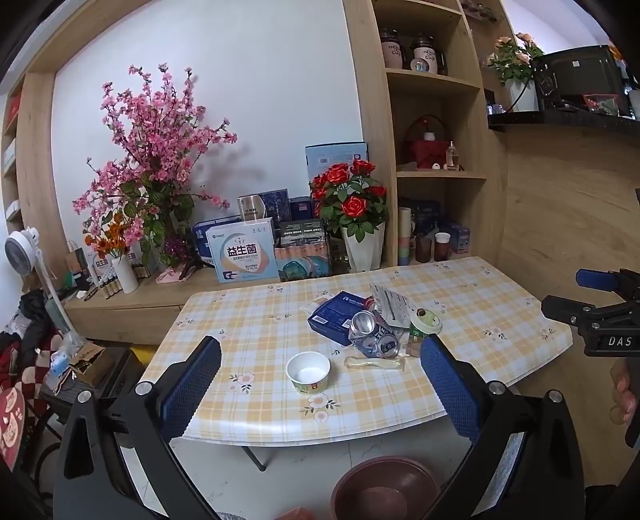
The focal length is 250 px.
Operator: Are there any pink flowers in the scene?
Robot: Yes, there's a tall arrangement of pink blossoms on the left.
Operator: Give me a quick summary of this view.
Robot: A robot's dark grippers frame a table with a yellow checked cover holding a small tub, a crushed can and some packaging, with flowers, boxes and wooden shelves behind.
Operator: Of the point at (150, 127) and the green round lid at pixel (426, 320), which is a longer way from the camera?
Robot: The point at (150, 127) is farther.
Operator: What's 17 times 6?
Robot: 17 times 6 is 102.
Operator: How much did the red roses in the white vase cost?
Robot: Can't tell from a photo.
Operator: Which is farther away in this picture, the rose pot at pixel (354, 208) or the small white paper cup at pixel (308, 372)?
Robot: The rose pot sits farther back.
